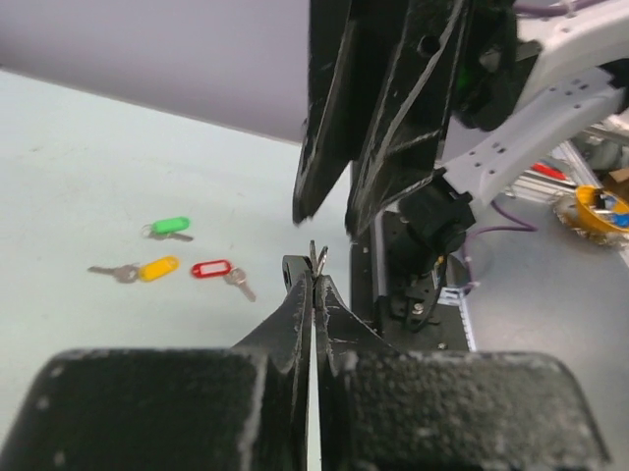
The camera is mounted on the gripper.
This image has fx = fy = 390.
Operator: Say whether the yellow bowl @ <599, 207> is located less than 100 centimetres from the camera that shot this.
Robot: yes
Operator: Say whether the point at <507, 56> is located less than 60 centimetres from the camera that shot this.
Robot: yes
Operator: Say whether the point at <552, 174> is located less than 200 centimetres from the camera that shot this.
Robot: yes
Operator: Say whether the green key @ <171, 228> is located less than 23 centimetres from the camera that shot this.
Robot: no
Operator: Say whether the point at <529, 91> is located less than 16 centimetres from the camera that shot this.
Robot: no
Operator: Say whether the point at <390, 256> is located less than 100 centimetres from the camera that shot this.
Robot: yes
